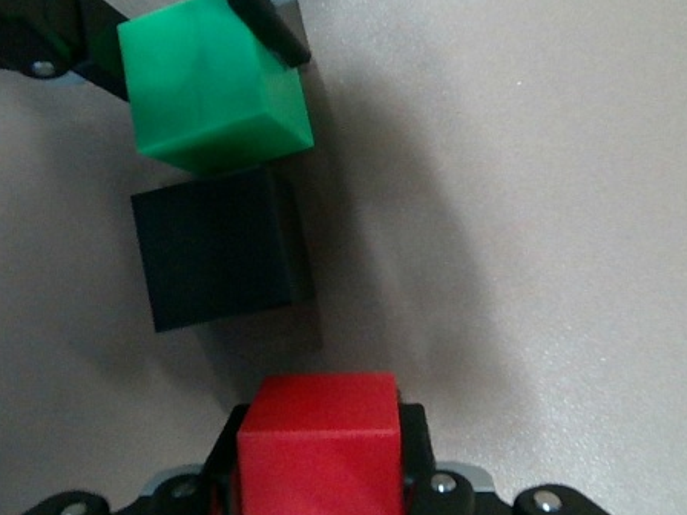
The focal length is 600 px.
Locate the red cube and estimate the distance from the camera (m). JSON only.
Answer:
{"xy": [322, 471], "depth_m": 0.130}

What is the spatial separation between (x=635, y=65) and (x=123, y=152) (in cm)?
15.5

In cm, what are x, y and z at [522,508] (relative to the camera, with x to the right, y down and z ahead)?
(3.3, 4.6, 10.9)

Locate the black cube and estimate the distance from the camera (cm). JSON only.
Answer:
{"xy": [223, 253], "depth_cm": 14.8}

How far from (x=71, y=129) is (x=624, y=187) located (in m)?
0.166

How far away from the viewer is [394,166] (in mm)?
173

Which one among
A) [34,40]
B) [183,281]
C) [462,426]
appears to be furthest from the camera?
[462,426]

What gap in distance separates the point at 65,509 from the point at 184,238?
0.064 meters

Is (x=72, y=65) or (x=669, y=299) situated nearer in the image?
(x=72, y=65)

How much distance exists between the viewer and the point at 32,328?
18.5 centimetres

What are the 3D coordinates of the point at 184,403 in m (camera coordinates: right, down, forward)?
(-0.047, 0.043, 0.179)

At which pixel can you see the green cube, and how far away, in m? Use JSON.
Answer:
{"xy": [212, 80], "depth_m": 0.140}

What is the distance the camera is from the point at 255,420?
136 mm

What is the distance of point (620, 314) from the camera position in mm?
166

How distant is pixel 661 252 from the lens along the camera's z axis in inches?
6.47

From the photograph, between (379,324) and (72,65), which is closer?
(72,65)

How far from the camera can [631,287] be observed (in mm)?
165

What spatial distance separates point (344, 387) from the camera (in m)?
0.156

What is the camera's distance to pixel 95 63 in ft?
0.449

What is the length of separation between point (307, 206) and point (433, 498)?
0.091 metres
